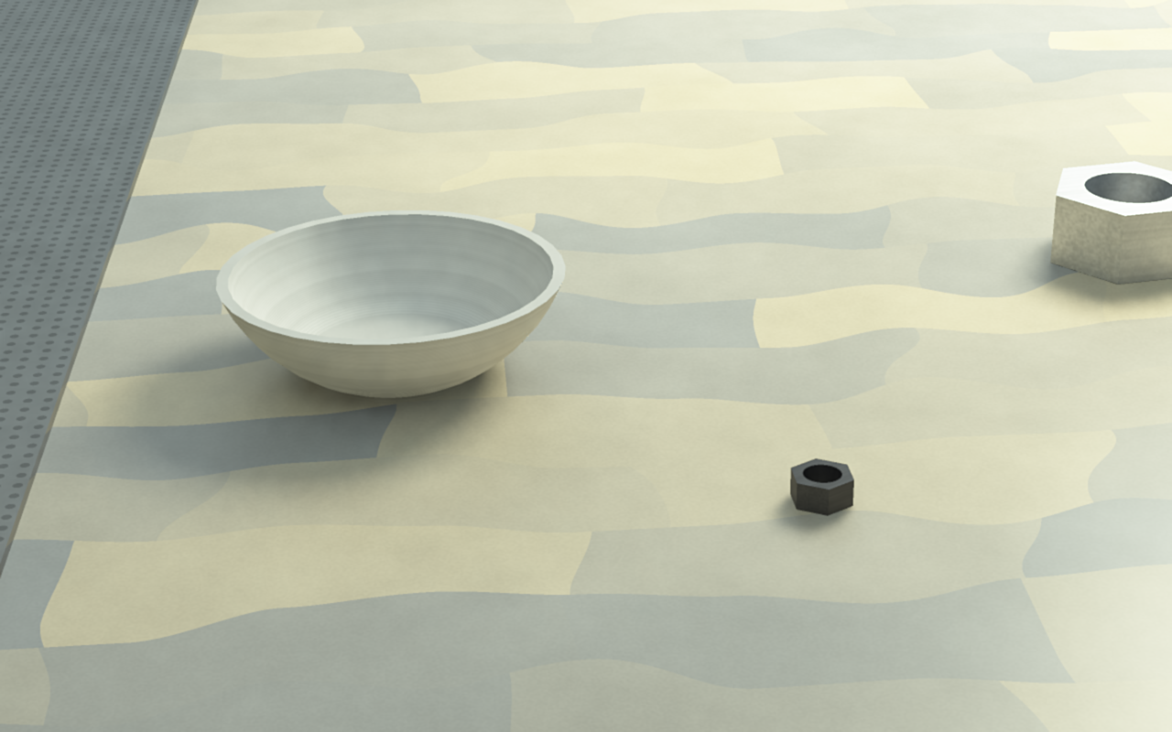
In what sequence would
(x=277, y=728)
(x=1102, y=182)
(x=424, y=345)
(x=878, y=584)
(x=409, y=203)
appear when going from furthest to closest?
(x=409, y=203), (x=1102, y=182), (x=424, y=345), (x=878, y=584), (x=277, y=728)

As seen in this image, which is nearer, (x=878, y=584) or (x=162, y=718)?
(x=162, y=718)

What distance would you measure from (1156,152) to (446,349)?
0.289 m

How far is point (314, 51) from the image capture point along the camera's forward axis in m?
0.796

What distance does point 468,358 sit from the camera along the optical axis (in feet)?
1.670

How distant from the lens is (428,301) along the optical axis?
0.567 m

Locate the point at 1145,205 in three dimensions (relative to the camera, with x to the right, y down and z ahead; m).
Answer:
(0.153, -0.044, 0.584)

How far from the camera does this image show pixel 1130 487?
0.482m

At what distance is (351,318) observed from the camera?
56.1 centimetres

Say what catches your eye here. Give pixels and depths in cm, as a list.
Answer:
- bowl (392, 297): 56.8 cm

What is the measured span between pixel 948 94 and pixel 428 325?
26.0 cm

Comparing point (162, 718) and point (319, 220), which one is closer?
point (162, 718)

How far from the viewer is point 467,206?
0.648m

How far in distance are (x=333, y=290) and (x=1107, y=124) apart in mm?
285

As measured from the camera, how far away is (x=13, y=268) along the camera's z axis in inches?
107.92

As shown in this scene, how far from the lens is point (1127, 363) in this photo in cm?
54.1

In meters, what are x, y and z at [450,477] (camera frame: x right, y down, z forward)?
(-0.031, 0.025, 0.490)

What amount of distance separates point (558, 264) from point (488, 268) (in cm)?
3.1
